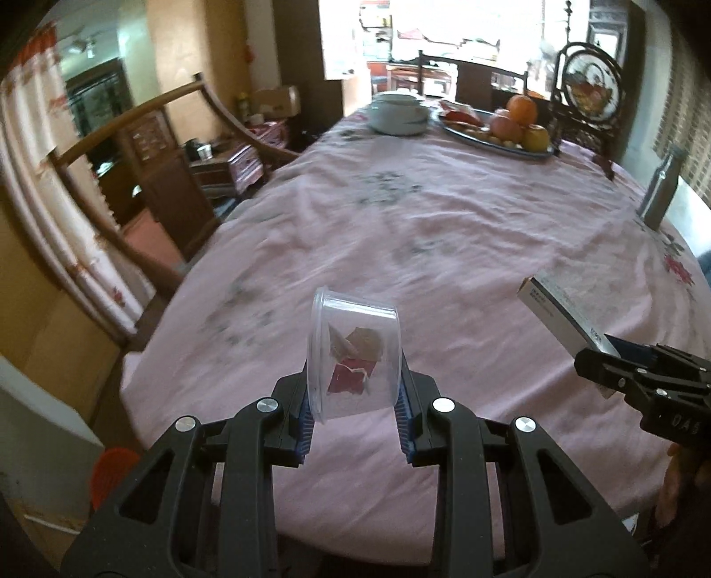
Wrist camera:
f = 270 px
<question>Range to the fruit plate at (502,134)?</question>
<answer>Approximately 461 mm</answer>
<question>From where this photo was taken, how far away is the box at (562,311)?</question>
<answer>Approximately 135 mm</answer>
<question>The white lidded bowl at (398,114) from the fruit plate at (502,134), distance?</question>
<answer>Approximately 231 mm</answer>
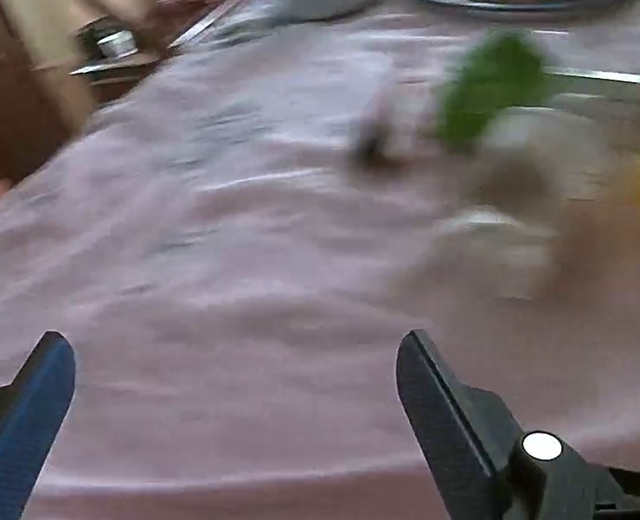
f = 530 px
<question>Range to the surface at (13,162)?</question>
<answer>Approximately 844 mm</answer>
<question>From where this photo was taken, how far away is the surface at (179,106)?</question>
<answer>Approximately 482 mm</answer>
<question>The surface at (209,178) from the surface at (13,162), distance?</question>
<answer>Approximately 660 mm</answer>
